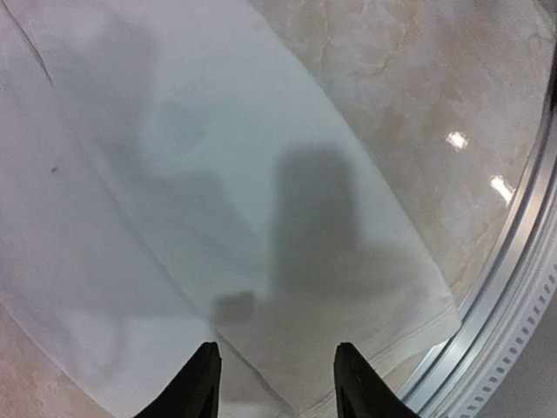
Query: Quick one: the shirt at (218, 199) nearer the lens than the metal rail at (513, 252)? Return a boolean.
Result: true
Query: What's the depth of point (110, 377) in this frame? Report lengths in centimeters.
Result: I'd estimate 15.0 centimeters.
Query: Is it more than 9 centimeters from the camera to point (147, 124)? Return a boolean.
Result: true
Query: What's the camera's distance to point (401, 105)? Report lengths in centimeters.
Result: Estimated at 15.7 centimeters.
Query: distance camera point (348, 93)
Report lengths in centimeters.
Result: I'd estimate 15.3 centimeters.
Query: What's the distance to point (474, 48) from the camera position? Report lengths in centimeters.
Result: Maybe 16.1 centimeters.
